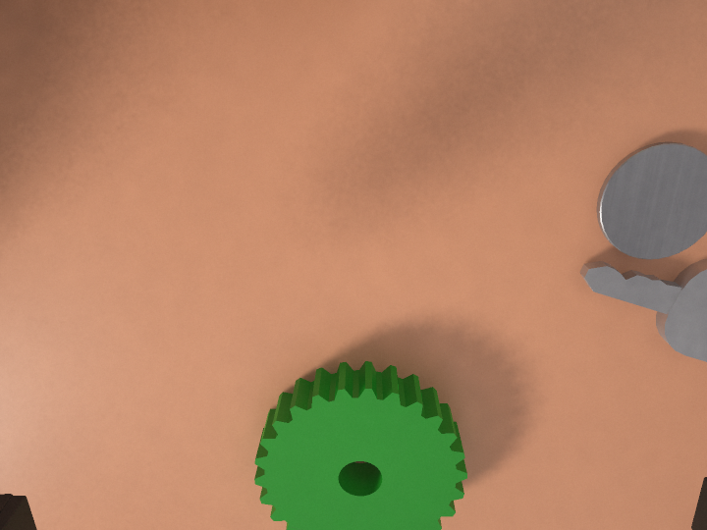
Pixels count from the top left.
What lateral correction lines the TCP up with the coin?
2.1 inches to the right
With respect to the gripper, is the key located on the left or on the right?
right
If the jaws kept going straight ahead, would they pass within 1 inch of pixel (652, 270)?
no
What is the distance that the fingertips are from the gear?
1.1 inches
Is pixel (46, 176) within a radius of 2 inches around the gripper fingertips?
no
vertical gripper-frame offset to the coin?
1.5 inches up
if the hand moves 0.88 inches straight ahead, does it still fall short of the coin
yes
